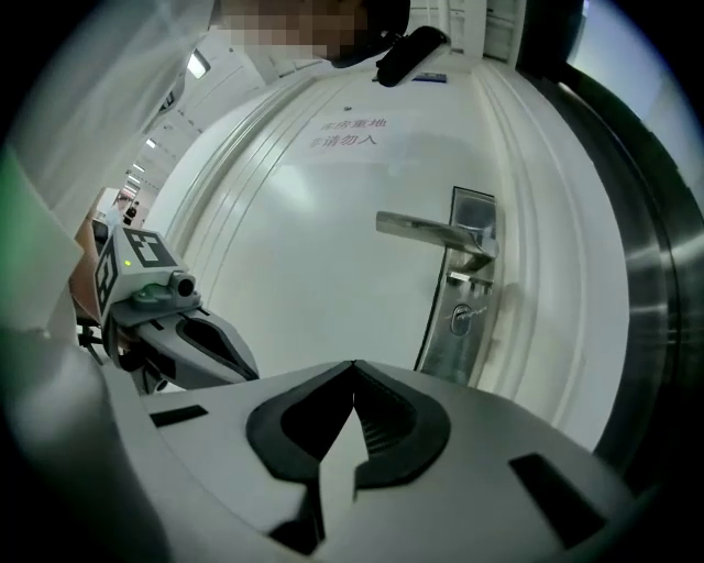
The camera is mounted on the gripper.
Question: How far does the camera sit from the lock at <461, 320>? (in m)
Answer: 0.168 meters

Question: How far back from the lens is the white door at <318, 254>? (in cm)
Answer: 25.2 centimeters

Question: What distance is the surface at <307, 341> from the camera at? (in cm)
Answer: 22.6 centimeters

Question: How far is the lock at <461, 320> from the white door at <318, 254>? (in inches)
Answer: 8.4 inches

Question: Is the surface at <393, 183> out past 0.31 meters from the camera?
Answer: No

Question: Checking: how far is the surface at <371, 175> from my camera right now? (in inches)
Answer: 10.2 inches

